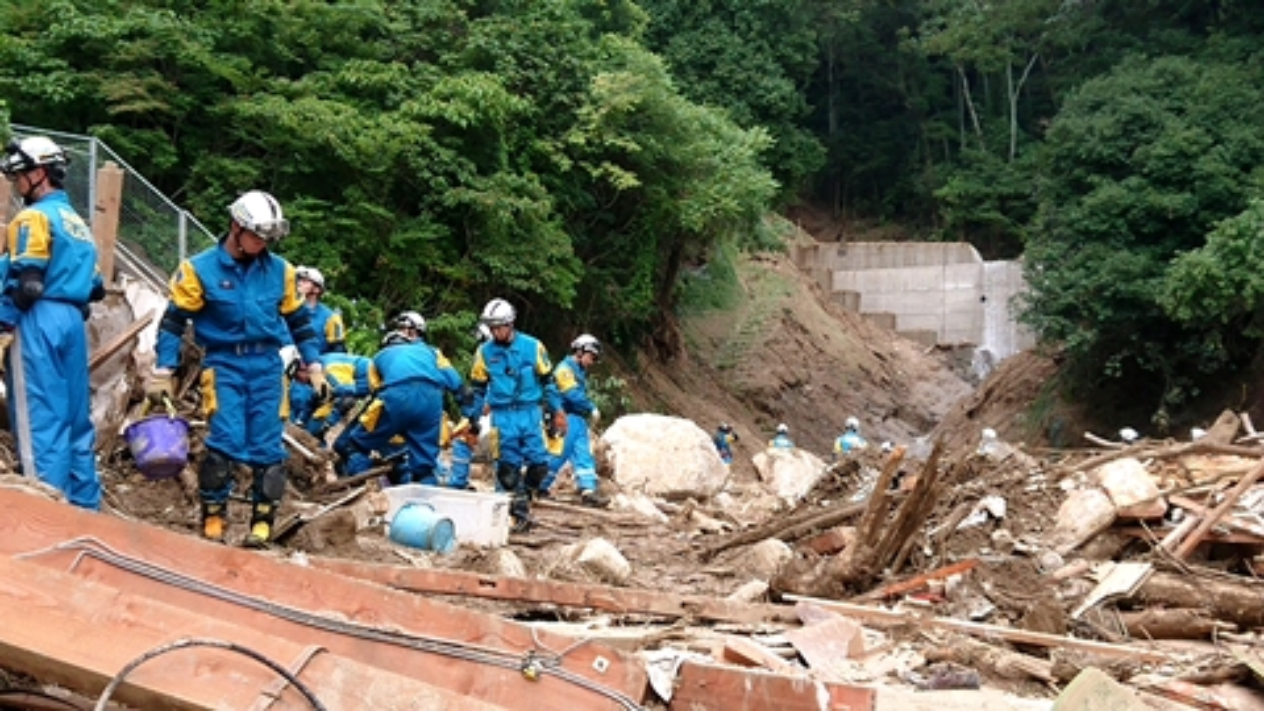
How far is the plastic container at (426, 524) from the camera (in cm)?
700.0
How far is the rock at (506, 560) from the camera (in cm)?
636.9
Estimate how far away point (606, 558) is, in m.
6.52
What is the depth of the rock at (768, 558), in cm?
747.3
